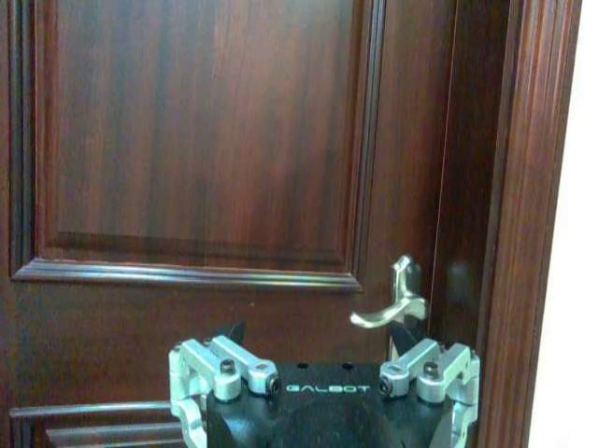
Is pixel (486, 344) less than 70 cm away from where the picture was taken?
Yes.

Is pixel (85, 177) less than 20 cm away from where the picture was taken?
No.

Is pixel (209, 240) less than 20 cm away from where the picture was taken?
No.

Is pixel (15, 180) less than 79 cm away from where the picture was taken?
Yes.

